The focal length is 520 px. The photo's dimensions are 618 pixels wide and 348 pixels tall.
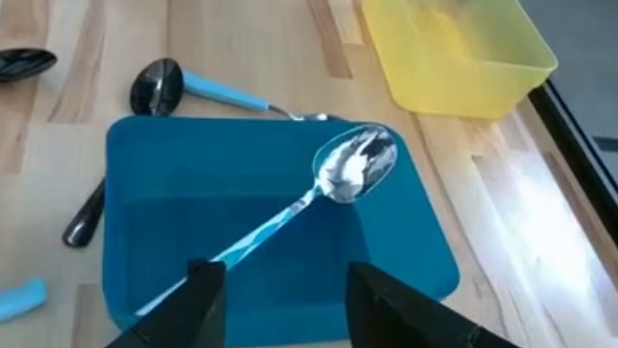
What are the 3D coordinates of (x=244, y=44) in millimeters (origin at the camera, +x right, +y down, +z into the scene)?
(-59, -117, 475)

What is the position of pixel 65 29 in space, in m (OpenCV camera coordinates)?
(-0.204, -0.121, 0.422)

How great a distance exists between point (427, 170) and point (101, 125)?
0.255 meters

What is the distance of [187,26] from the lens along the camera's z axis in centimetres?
46.8

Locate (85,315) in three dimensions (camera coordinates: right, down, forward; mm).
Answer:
(-125, 79, 277)

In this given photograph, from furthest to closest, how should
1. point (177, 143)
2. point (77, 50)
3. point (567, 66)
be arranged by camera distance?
point (567, 66) > point (77, 50) > point (177, 143)

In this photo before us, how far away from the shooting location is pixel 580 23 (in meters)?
2.661

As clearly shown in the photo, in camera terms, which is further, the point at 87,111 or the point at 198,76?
the point at 198,76

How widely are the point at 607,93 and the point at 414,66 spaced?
7.198ft

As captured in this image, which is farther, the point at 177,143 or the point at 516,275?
the point at 516,275

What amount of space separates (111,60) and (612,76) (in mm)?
2486

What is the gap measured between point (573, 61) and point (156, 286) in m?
2.496

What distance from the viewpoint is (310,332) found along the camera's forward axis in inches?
11.14

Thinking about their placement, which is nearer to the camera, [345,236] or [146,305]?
[146,305]

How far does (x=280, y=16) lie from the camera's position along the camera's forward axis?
518 mm

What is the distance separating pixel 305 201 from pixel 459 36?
0.341 m

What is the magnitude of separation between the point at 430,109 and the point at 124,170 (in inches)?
10.97

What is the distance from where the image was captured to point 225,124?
1.022ft

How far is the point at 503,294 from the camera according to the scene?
1.226 feet

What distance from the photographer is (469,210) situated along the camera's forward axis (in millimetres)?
417

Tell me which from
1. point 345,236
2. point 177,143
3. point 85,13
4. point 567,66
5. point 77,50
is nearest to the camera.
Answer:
point 177,143

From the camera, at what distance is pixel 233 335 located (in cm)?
26.8

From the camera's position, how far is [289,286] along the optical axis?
0.327 meters
